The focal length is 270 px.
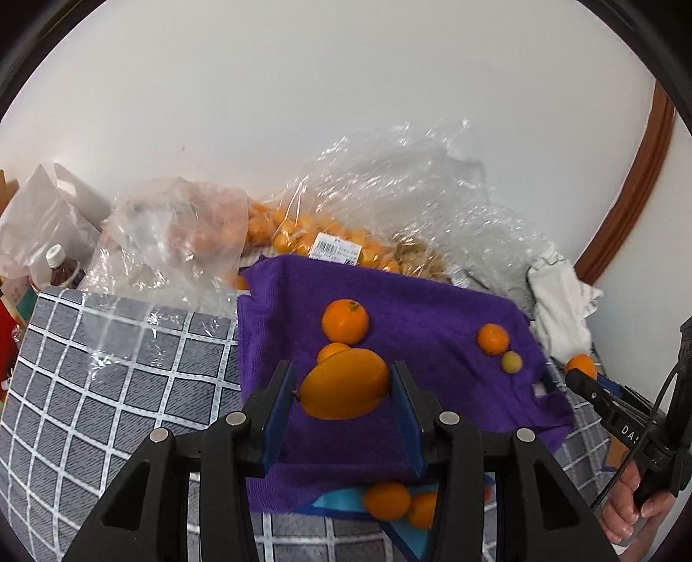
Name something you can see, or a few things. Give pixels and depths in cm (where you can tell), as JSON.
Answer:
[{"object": "bottle", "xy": [61, 268]}, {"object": "purple towel", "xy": [433, 311], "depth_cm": 30.9}, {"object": "small yellow-green fruit", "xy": [511, 361], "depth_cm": 26.1}, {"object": "smooth orange oval fruit", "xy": [346, 389], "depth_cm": 10.8}, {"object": "mandarin", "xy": [345, 321], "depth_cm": 22.8}]

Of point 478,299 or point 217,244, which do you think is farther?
point 478,299

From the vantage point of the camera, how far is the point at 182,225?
0.231m

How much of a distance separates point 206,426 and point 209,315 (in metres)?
0.104

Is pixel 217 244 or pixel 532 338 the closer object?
pixel 217 244

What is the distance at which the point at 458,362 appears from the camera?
0.265 metres

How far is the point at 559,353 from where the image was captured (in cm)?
29.5

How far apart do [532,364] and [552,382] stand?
3.9cm

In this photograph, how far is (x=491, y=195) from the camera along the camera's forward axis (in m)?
0.371

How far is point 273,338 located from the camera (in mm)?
205

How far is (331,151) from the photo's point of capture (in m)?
0.306

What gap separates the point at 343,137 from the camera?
0.303 meters

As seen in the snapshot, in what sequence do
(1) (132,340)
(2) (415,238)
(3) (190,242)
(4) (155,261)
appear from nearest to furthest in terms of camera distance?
(1) (132,340), (4) (155,261), (3) (190,242), (2) (415,238)

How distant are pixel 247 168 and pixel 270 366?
0.280 meters

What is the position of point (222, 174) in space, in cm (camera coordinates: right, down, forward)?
(-16.9, -17.9, 32.3)

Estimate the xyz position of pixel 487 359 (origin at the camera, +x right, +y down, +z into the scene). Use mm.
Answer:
(175, 72, 279)

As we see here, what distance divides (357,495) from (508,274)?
1.388 ft

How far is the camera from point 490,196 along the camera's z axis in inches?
14.52
